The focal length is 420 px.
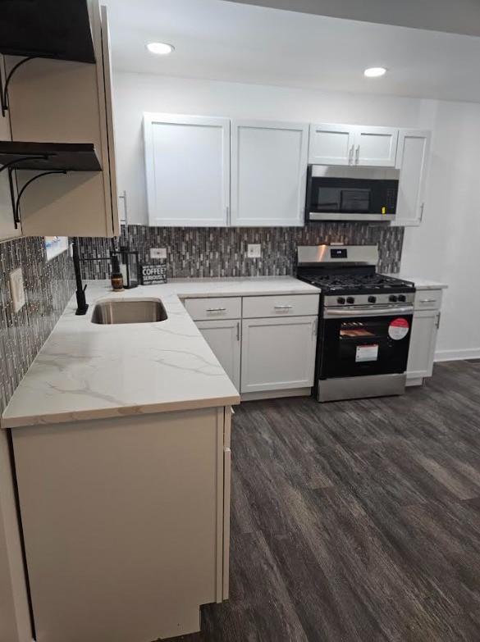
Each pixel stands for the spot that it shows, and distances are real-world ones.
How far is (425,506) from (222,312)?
1718mm

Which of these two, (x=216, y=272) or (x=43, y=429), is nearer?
(x=43, y=429)

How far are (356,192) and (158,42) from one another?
67.9 inches

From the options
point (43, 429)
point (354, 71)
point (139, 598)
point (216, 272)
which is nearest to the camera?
point (43, 429)

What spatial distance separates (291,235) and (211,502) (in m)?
2.63

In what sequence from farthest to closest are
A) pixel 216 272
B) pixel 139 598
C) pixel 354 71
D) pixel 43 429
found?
pixel 216 272, pixel 354 71, pixel 139 598, pixel 43 429

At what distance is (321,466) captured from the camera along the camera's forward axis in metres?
2.45

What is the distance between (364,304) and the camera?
3.17m

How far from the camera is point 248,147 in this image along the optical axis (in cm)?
303

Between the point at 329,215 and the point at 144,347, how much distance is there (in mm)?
2080

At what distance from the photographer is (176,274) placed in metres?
3.41

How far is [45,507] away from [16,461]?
0.57 ft

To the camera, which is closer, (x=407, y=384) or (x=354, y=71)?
(x=354, y=71)

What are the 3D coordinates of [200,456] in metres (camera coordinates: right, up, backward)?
(-0.12, -0.43, -1.32)

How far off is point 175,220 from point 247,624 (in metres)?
2.44

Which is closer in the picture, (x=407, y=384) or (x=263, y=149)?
(x=263, y=149)

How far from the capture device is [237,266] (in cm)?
353

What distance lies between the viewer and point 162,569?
1.38 m

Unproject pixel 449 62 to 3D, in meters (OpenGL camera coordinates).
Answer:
(1.35, 1.67, -2.70)

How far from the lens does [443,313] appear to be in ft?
13.9

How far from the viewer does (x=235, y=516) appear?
204 cm

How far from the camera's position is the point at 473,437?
2.84 meters

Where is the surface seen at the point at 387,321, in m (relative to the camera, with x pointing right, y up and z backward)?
(1.16, -0.01, -3.26)
